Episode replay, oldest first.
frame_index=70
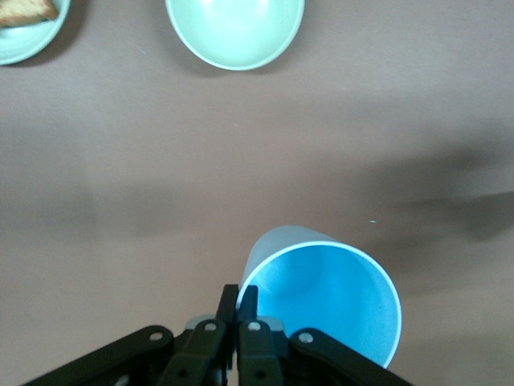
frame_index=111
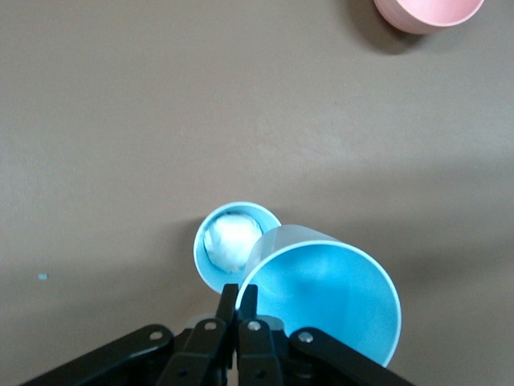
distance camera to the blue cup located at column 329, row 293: 19.8 cm
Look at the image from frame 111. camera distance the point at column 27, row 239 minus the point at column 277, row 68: -5.3 cm
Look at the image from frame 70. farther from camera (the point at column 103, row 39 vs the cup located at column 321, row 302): the point at column 103, row 39
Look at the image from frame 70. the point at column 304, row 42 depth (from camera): 37.2 cm
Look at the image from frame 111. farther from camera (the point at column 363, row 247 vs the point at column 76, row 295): the point at column 363, row 247
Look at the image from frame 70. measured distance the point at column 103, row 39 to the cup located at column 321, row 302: 36.2 cm
